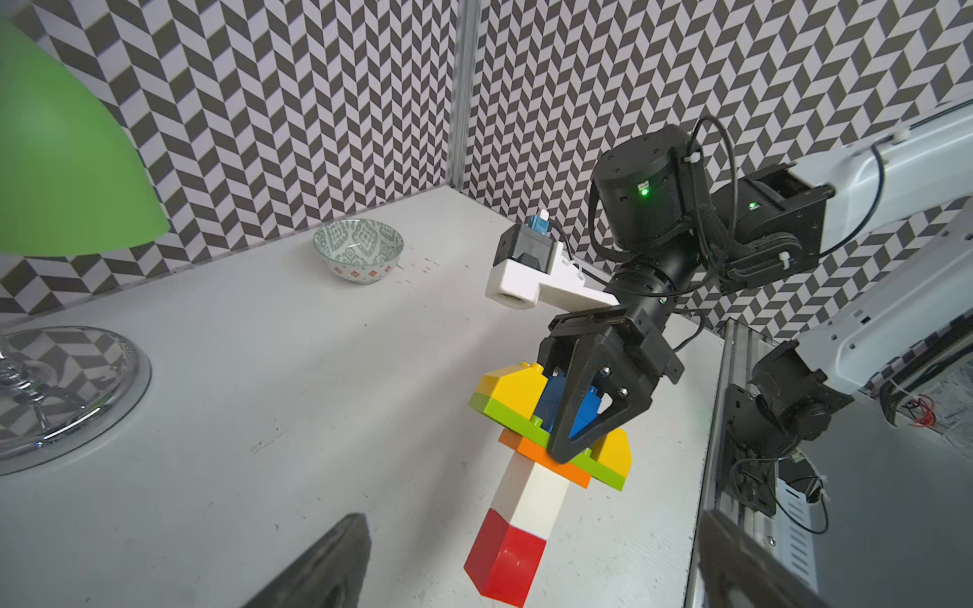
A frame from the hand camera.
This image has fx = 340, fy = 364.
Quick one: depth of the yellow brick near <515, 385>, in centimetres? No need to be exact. 22 centimetres.
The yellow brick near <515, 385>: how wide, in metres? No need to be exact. 0.03 metres.
